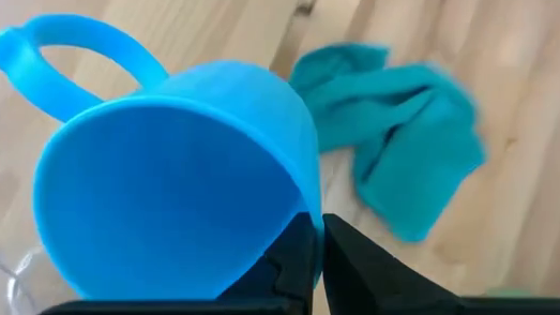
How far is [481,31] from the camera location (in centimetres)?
41.7

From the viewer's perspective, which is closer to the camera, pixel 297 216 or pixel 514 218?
pixel 297 216

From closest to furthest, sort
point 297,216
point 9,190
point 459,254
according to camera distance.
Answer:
point 297,216 → point 9,190 → point 459,254

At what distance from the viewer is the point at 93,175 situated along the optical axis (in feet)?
0.386

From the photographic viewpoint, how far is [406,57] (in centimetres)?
40.8

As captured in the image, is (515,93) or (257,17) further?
(515,93)

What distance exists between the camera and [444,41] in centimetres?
41.3

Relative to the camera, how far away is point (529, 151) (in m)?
0.404

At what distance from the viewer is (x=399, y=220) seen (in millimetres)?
380

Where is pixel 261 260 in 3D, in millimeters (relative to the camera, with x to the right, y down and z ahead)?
(-4, 22, 72)

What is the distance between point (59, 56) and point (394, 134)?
1.027ft

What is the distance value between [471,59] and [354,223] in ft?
0.792

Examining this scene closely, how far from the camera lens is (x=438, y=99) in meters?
0.372

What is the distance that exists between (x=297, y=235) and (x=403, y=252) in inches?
13.36

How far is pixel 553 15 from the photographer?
428mm

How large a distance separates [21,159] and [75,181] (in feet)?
0.569

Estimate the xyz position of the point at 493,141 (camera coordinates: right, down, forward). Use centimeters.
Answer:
(25.1, -1.8, 40.2)
